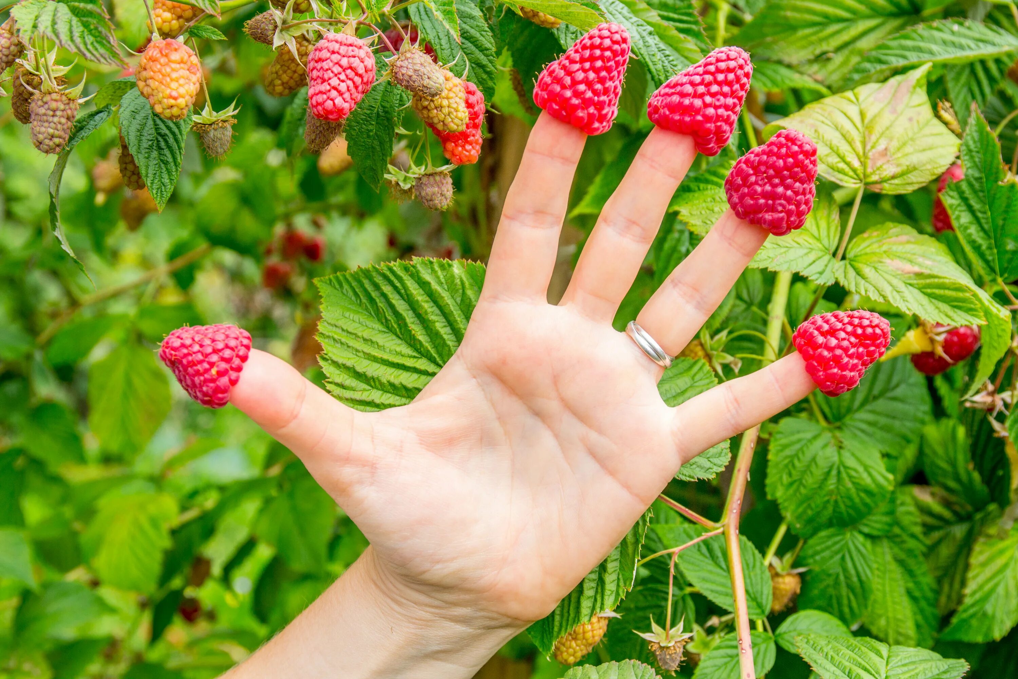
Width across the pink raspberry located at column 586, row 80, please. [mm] The true width of the pink raspberry located at column 586, row 80 is 25 millimetres.
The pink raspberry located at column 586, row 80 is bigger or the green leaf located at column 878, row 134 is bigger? The bigger of the two, the pink raspberry located at column 586, row 80 or the green leaf located at column 878, row 134, is the green leaf.
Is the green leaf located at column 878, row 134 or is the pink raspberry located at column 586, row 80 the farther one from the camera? Of the green leaf located at column 878, row 134 and the pink raspberry located at column 586, row 80, the more distant from the viewpoint is the green leaf.
